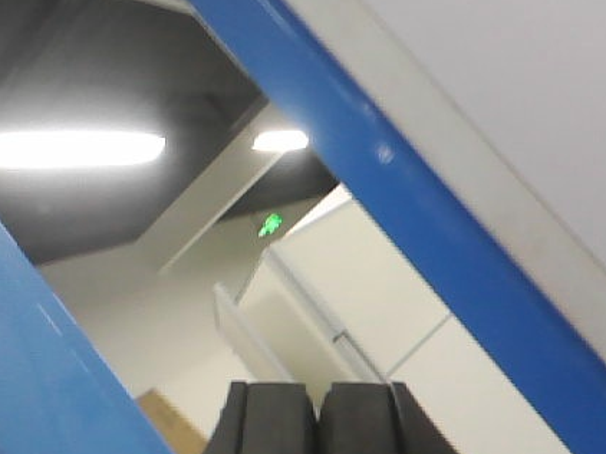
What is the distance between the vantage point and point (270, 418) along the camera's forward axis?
0.333ft

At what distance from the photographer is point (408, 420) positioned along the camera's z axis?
102mm

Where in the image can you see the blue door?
(2,341)

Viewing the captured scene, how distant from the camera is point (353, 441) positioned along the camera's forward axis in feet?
0.32

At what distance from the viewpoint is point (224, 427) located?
10.0 cm

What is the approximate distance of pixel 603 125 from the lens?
196 millimetres

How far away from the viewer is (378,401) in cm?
10.7

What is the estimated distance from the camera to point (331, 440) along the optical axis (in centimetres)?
9.7

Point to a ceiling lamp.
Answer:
(68, 148)
